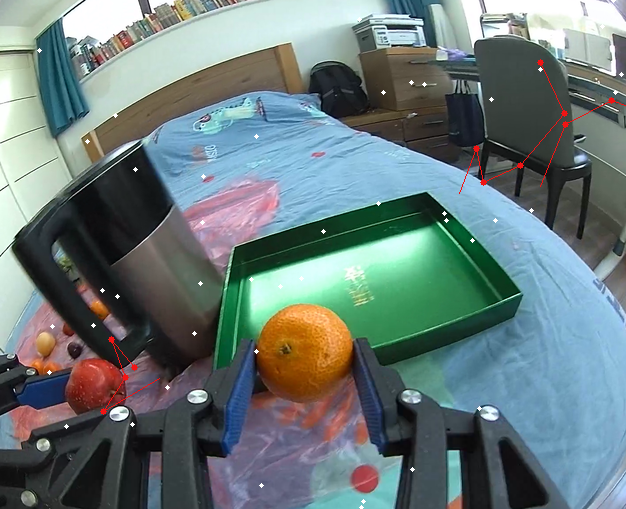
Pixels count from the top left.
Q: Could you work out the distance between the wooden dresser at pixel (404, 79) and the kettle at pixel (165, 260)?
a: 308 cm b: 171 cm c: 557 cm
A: b
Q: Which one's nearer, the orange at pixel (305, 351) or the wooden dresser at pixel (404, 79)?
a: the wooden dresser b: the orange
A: b
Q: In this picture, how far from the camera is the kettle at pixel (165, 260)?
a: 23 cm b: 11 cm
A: a
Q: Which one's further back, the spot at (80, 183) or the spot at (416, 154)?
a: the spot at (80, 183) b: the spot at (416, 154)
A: b
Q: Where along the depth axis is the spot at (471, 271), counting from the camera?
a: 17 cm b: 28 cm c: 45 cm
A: b
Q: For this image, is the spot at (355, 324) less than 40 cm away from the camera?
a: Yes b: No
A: a
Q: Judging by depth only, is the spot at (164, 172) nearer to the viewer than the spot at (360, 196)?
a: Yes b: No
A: b
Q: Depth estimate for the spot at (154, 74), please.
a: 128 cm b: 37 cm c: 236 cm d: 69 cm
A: a
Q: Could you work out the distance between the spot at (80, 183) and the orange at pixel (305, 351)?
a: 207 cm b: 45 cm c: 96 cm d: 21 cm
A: d
